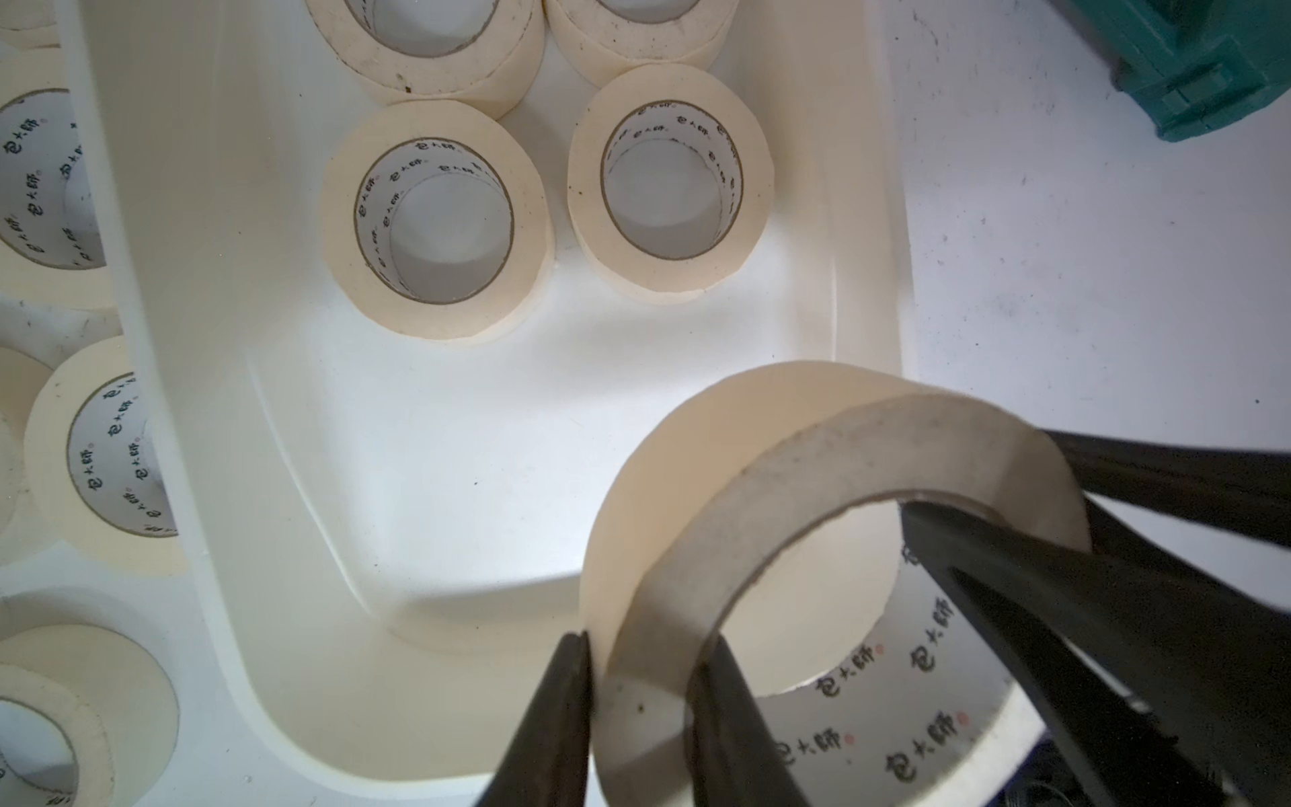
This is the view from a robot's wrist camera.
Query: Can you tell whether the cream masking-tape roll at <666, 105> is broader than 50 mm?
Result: yes
